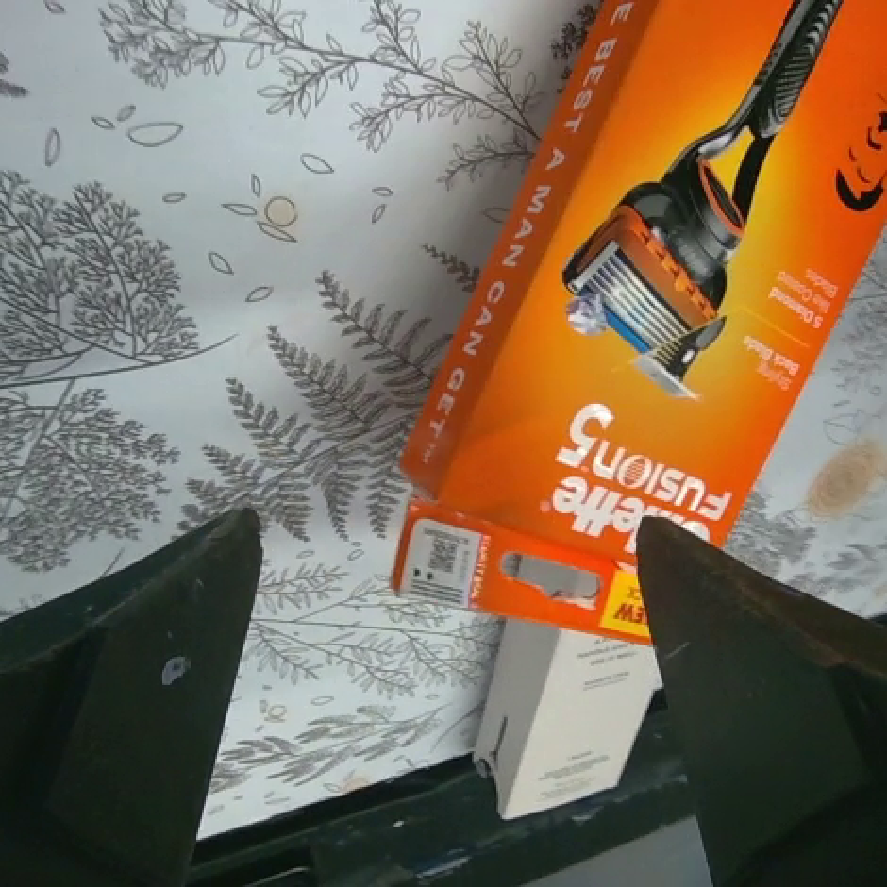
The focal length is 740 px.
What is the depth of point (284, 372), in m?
0.201
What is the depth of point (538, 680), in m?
0.264
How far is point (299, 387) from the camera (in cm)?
20.5
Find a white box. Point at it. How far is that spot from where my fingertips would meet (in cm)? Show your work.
Where the fingertips would meet: at (446, 530), depth ≈ 14.9 cm
White box: at (570, 693), depth ≈ 27.0 cm
Ahead = object depth - fingertip depth = 27.0 - 14.9 = 12.1 cm
Right of the fingertips ≈ 4.4 cm
Down from the fingertips ≈ 7.4 cm
Total distance = √(ahead² + right² + down²) = √(12.1² + 4.4² + 7.4²) = 14.9 cm
